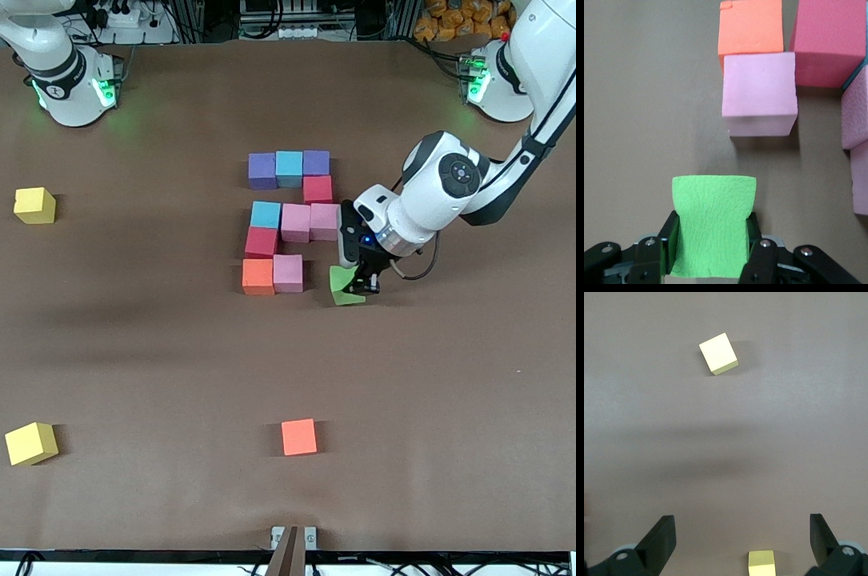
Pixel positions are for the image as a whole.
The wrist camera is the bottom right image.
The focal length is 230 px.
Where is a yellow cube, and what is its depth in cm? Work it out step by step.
Location: (761, 562)
Endpoints: (748, 562), (774, 562)
Span in the image = 774 - 748 = 26 px
Actual span ~ 6.4 cm
Depth = focal length * actual span / span in the image = 230 * 6.4 / 26 = 56.6 cm
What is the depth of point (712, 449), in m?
0.56
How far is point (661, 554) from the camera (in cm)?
12.7
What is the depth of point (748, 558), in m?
0.59
